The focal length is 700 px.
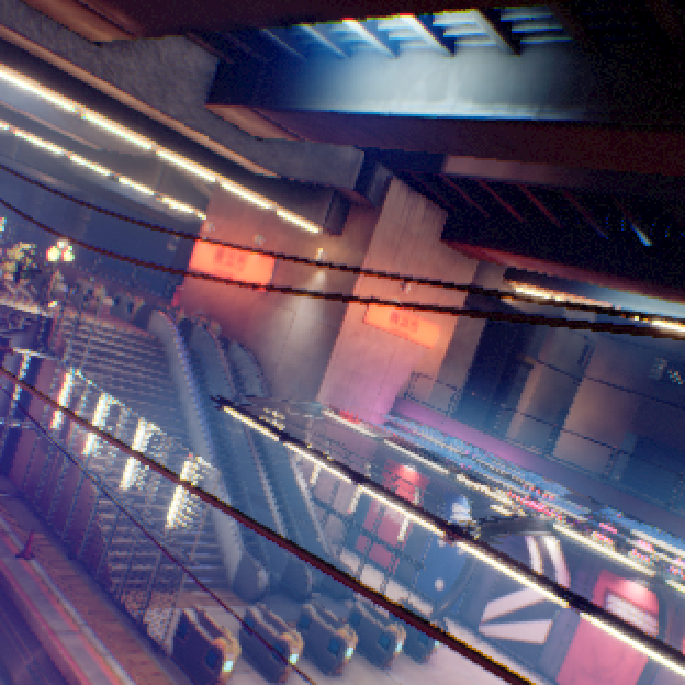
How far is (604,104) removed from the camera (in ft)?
42.2

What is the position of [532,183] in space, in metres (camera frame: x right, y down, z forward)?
(6.20, -4.94, 23.21)

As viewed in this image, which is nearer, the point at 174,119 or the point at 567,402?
the point at 174,119

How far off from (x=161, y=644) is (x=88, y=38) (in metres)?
16.0

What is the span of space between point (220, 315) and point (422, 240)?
10.5m

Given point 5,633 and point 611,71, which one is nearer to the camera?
point 611,71

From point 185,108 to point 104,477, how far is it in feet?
36.6

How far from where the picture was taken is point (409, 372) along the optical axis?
3095 centimetres

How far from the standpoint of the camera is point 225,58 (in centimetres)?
2219

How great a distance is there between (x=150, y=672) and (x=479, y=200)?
66.8ft

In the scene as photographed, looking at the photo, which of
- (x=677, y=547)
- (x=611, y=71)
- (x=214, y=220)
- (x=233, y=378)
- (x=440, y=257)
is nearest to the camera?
(x=611, y=71)

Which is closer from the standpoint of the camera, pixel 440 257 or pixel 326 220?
pixel 326 220

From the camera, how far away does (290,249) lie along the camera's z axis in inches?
1239

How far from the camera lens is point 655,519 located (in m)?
21.3

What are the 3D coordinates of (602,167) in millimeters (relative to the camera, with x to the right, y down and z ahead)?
(5396, -3480, 14758)

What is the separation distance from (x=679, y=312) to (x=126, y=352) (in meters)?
21.3

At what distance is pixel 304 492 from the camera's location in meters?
26.5

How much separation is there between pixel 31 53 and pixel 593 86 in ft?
50.4

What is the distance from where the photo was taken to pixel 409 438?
2035 centimetres

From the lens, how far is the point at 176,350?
27616mm

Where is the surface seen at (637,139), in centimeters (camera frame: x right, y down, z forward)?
(528, -351, 1277)

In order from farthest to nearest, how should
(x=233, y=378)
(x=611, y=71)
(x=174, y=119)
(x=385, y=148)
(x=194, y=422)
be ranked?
(x=233, y=378)
(x=194, y=422)
(x=174, y=119)
(x=385, y=148)
(x=611, y=71)

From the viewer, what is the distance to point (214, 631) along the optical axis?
1619 cm
